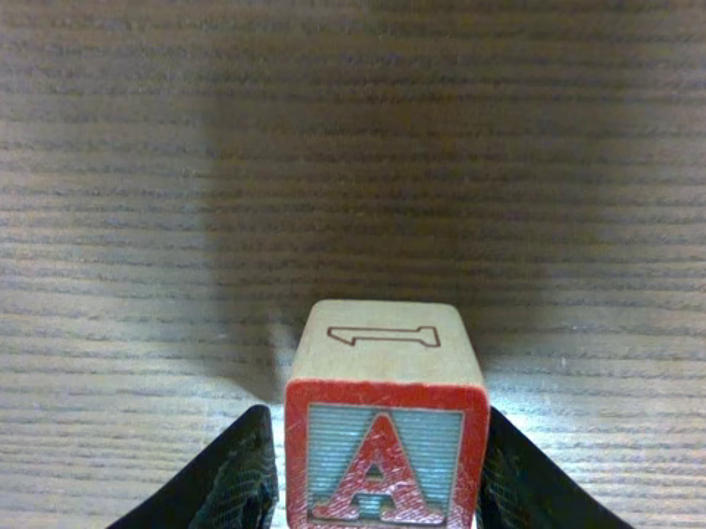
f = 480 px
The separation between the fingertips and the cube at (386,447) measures 25 millimetres.
